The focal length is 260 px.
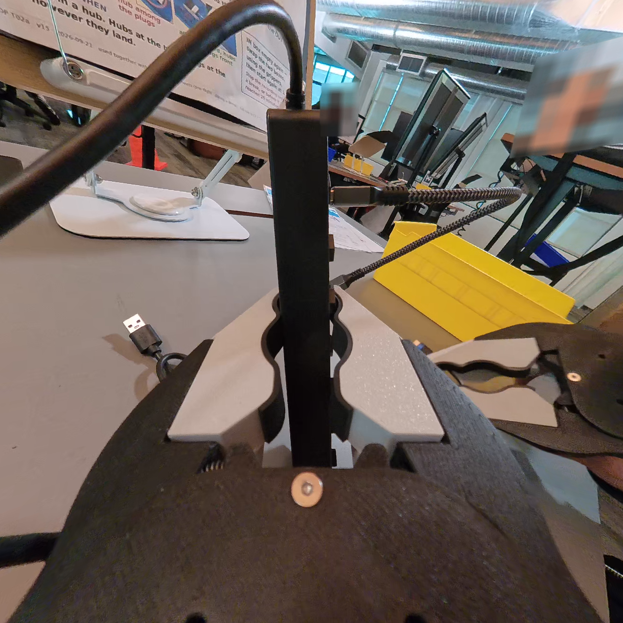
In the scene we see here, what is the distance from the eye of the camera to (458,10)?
371.7 cm

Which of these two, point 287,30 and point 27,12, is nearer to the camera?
point 287,30

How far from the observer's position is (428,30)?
4.572 metres

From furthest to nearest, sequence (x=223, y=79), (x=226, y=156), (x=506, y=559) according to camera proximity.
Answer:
(x=226, y=156) → (x=223, y=79) → (x=506, y=559)

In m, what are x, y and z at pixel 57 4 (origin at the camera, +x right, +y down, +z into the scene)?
(-0.173, -0.210, 0.178)

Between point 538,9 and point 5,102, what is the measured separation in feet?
19.561

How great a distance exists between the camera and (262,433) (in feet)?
0.232

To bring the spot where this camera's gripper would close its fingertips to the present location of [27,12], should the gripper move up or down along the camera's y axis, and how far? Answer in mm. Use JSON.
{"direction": "up", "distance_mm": 181}

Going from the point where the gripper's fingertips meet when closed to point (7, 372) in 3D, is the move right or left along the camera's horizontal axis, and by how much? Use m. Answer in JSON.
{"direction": "left", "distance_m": 0.175}

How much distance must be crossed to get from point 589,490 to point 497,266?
1.226ft

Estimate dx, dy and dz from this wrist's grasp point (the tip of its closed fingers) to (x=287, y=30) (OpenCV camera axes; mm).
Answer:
(-7, -66, -78)

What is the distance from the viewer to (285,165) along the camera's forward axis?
8.8 centimetres

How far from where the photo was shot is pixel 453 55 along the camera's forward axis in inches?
181.43

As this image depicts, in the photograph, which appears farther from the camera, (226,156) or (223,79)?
(226,156)

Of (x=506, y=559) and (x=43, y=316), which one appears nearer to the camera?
(x=506, y=559)

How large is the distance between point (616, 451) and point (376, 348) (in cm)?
17.7

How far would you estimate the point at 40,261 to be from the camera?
22.3 cm

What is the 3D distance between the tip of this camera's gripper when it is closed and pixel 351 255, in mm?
399

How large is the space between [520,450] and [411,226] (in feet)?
1.190

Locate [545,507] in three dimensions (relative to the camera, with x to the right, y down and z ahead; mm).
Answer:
(190, 159, 212)

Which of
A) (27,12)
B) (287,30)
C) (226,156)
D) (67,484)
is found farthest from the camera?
(226,156)

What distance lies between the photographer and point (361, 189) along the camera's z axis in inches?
4.63

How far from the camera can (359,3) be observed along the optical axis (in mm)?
4692

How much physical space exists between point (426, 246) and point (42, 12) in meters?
0.423

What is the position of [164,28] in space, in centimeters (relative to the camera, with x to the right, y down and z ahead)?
(-12.4, -23.8, 22.0)

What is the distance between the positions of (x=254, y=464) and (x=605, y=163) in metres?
1.816

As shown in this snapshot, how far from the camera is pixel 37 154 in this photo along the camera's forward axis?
37.9 centimetres
